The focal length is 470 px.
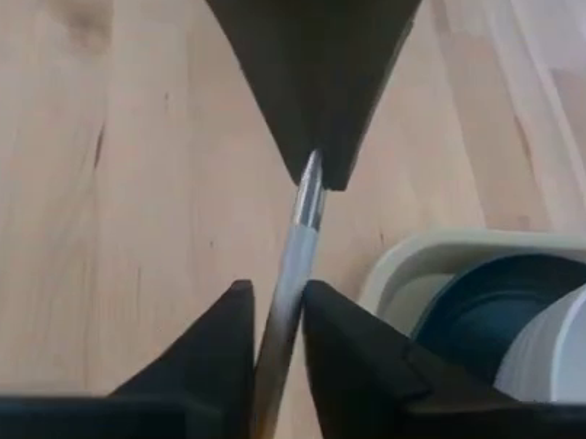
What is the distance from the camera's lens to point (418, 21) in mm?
357

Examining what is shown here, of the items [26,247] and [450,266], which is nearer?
[26,247]

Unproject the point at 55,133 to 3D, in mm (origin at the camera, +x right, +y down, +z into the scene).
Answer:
(-124, -46, 234)

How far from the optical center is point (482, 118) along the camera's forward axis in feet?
1.112

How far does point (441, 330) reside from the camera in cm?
24.1

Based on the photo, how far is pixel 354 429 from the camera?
0.076 metres

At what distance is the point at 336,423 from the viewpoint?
84mm

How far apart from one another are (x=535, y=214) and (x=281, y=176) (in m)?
0.168

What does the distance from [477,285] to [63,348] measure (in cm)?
20.7

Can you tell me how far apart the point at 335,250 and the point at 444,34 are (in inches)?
7.80

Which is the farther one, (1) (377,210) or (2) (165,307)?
(1) (377,210)

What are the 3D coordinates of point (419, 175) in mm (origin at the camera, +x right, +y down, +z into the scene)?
(76, -27, 302)

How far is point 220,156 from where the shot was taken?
262mm

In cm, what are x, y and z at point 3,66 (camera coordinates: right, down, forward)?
(-15.7, -8.4, 23.8)

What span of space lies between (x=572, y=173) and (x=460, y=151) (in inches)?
3.35

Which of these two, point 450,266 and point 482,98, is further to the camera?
point 482,98

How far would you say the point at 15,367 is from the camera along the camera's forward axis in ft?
0.616

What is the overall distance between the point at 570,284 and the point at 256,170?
0.184 m

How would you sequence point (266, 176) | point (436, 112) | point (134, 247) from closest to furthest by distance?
point (134, 247) → point (266, 176) → point (436, 112)

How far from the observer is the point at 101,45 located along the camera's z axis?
0.862 feet

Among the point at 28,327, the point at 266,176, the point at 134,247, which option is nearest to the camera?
the point at 28,327

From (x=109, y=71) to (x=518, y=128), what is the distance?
27.2 cm

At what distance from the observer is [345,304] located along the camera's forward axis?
0.312 feet
